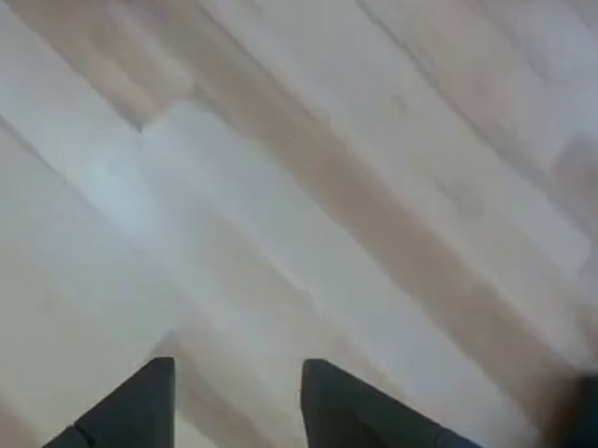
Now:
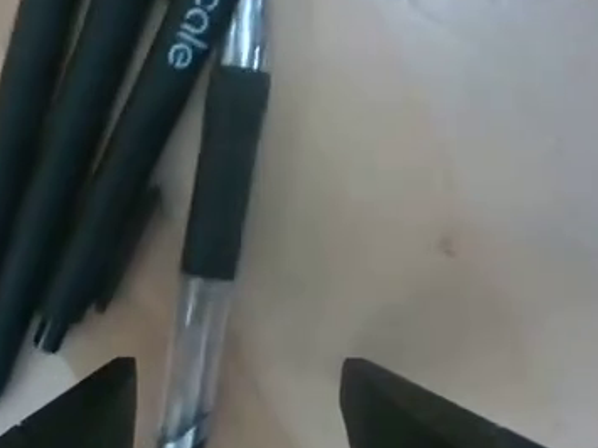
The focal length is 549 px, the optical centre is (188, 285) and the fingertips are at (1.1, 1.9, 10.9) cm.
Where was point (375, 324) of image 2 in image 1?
[8, 318]
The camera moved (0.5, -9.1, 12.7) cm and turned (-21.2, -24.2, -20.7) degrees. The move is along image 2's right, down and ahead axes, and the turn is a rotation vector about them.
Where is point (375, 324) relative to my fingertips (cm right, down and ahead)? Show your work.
In image 1: (8, 318)
Lens distortion: small
Corrected for the turn = (8, 318) rotated by (21.2, 24.2, 20.7) degrees = (278, 88)
Shift in y = 88 - 324 = -236 px
Pixels from centre = 88 - 285 = -197 px
Depth = (focal length * move down - pixels from centre * move ahead) / shift = (549 * (-9.1) - (-197) * 12.7) / (-236) = (-4995.9 - (-2501.9)) / (-236) = -2494 / (-236) = 10.6 cm
Right of the camera = (x - centre x) * depth / focal length = (375 - 188) * 10.6 / 549 = 3.6 cm
Down from the camera = (y - centre y) * depth / focal length = (324 - 285) * 10.6 / 549 = 0.8 cm
Offset = (right, down, depth) - fingertips = (3.6, 0.8, 10.6) - (1.1, 1.9, 10.9) = (2.5, -1.1, -0.3) cm
Between the fingers? maybe
